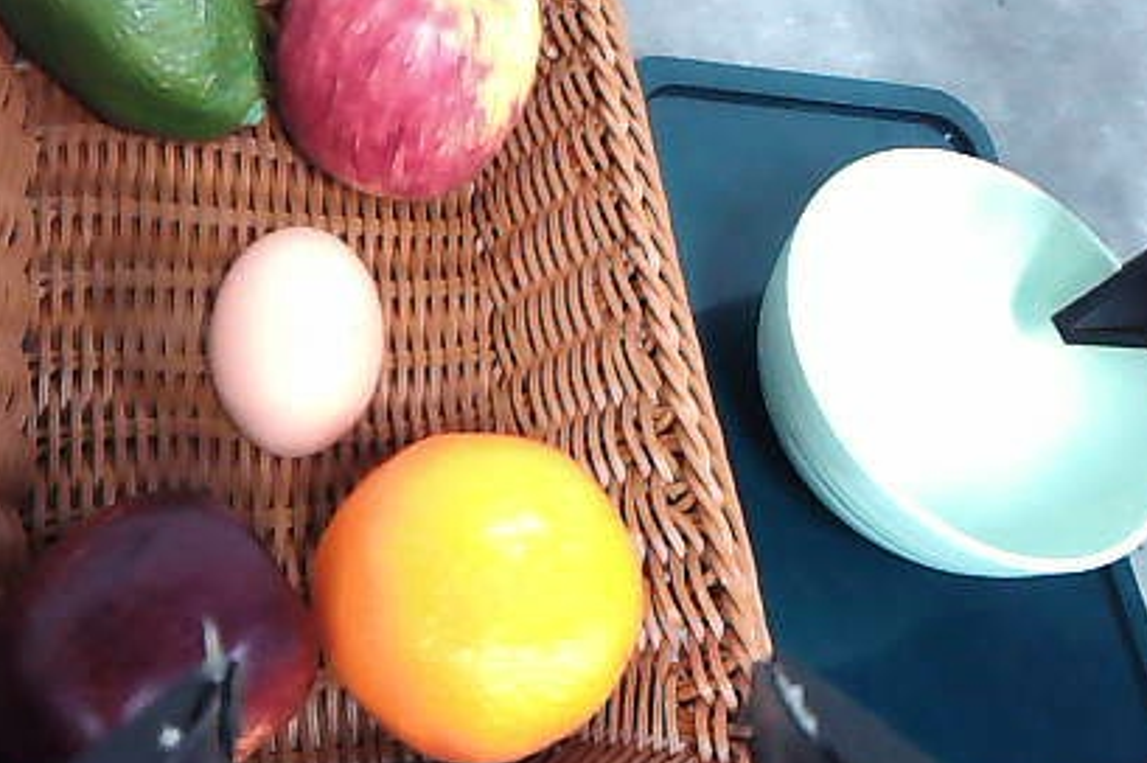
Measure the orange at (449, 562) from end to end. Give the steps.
True span ≈ 7.4 cm
Edge pixels: (365, 478), (596, 708)
Span in pixels = √((596 - 365)² + (708 - 478)²) = 326 px
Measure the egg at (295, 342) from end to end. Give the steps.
True span ≈ 5.8 cm
Edge pixels: (295, 228), (295, 455)
Span in pixels = 455 - 228 = 227 px
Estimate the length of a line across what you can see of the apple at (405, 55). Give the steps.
True span ≈ 6.7 cm
Edge pixels: (287, 3), (521, 106)
Span in pixels = √((521 - 287)² + (106 - 3)²) = 256 px
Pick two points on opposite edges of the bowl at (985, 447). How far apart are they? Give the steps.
True span ≈ 13.4 cm
Edge pixels: (852, 167), (1063, 570)
Span in pixels = √((1063 - 852)² + (570 - 167)²) = 455 px
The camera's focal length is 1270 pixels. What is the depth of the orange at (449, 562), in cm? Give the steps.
Depth = focal length × true span / span in pixels = 1270 × 7.4 / 326 = 28.8 cm
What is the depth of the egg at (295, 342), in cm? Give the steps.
Depth = focal length × true span / span in pixels = 1270 × 5.8 / 227 = 32.4 cm
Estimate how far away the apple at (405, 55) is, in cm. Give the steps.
Depth = focal length × true span / span in pixels = 1270 × 6.7 / 256 = 33.2 cm
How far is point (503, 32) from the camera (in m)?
0.334
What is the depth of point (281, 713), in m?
0.268
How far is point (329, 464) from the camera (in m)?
0.345
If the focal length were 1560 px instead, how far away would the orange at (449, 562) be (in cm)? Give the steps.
Depth = focal length × true span / span in pixels = 1560 × 7.4 / 326 = 35.4 cm
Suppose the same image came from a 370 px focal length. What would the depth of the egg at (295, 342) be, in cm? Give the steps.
Depth = focal length × true span / span in pixels = 370 × 5.8 / 227 = 9.5 cm
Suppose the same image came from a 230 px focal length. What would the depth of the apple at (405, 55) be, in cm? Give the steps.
Depth = focal length × true span / span in pixels = 230 × 6.7 / 256 = 6.0 cm
